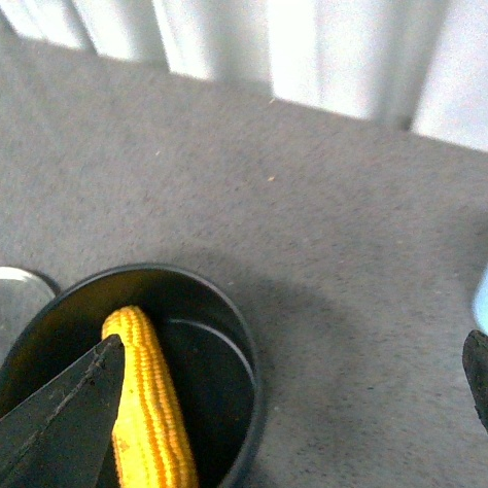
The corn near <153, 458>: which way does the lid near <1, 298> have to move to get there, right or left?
Right.
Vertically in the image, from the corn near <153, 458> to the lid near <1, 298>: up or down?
Up.
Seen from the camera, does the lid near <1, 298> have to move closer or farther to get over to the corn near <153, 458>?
Closer.
